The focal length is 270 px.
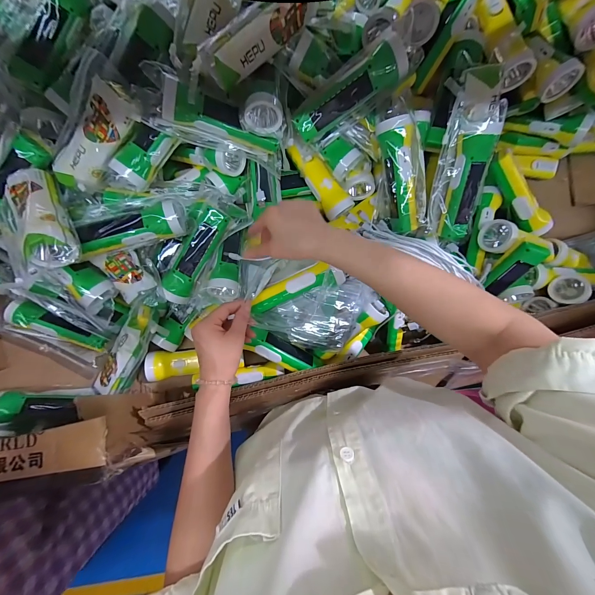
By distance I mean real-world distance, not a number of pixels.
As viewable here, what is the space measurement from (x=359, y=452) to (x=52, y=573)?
1.670ft

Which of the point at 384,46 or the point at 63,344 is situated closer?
the point at 384,46

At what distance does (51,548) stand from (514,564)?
579 mm

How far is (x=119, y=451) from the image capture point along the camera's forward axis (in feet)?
1.25

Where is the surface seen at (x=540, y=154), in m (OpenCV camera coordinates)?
(0.501, -0.295, 0.563)

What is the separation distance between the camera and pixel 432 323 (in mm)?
297

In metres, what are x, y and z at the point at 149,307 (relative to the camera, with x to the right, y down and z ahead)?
(-0.252, 0.016, 0.466)

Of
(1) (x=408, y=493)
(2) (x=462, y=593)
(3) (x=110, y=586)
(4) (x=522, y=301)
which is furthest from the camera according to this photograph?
(3) (x=110, y=586)

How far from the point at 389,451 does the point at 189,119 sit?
45.7cm

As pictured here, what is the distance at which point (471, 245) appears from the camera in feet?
1.58

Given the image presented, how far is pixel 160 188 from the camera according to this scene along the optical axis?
441 millimetres

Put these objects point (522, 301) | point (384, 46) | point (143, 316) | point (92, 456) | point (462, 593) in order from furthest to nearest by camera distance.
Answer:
point (522, 301)
point (143, 316)
point (384, 46)
point (92, 456)
point (462, 593)

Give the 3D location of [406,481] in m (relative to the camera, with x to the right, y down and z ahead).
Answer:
(0.076, 0.129, 0.191)

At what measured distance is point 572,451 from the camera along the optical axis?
0.18 metres

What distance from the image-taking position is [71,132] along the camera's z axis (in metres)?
0.39

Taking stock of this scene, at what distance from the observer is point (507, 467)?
17.2 centimetres

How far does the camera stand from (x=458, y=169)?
1.358ft

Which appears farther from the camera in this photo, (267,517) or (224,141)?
(224,141)

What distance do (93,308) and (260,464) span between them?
373 millimetres

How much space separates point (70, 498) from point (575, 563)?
25.40 inches

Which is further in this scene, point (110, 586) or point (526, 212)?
point (110, 586)

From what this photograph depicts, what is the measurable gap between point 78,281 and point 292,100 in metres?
0.43

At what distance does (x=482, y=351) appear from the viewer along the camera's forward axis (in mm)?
273
